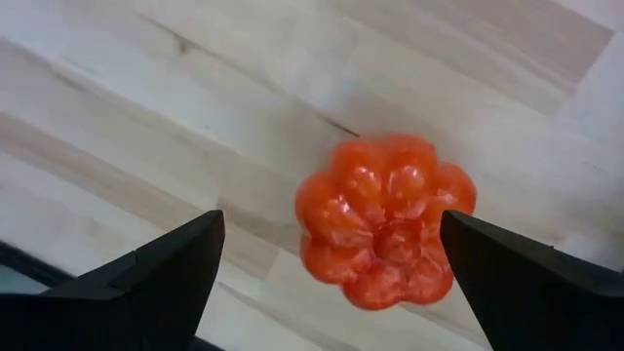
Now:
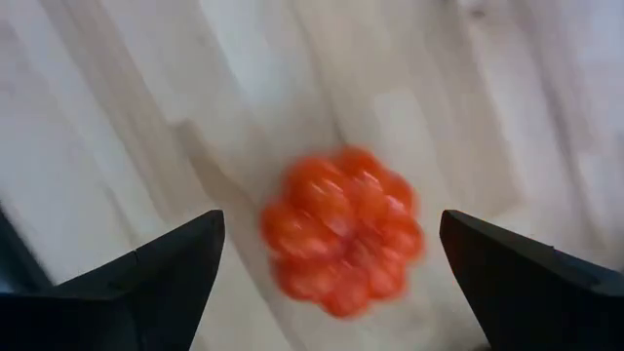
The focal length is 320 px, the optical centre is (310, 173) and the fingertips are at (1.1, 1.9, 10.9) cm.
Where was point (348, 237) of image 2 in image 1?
[383, 227]
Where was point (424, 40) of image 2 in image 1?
out of view
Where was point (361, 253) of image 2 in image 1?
[397, 246]
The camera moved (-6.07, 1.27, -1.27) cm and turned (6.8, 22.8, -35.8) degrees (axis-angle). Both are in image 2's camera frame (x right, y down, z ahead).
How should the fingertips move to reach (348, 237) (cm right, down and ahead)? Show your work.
Same point in image 1: (383, 227)
Lens distortion: small
Without the rotation = (383, 227) rotated by (-6.8, -22.8, 35.8) degrees = (202, 260)
Shift in x = 202 - 348 = -146 px
Pixels from centre = 202 - 310 = -108 px
Depth = (focal length · move right - pixels from centre · move ahead) / shift = (320 · (-6.07) - (-108) · (-1.27)) / (-146) = (-1942.4 - 137.16) / (-146) = -2079.56 / (-146) = 14.2 cm
Right of the camera = (x - centre x) · depth / focal length = (348 - 310) · 14.2 / 320 = 1.7 cm
Down from the camera = (y - centre y) · depth / focal length = (237 - 173) · 14.2 / 320 = 2.8 cm
From the fingertips = (right, down, depth) - fingertips = (1.7, 2.8, 14.2) - (1.1, 1.9, 10.9) = (0.6, 0.9, 3.3) cm
If I closed now, would that point be between the fingertips? no
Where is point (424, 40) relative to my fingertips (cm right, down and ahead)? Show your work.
Same point in image 1: out of view, so can't triangulate
Depth ≈ 18.1 cm
Right of the camera = (x - centre x) · depth / focal length = (424 - 310) · 18.1 / 320 = 6.4 cm
Down from the camera = (y - centre y) · depth / focal length = (40 - 173) · 18.1 / 320 = -7.5 cm
From the fingertips = (right, down, depth) - fingertips = (6.4, -7.5, 18.1) - (1.1, 1.9, 10.9) = (5.3, -9.4, 7.2) cm
If I closed now, would that point be between the fingertips? no
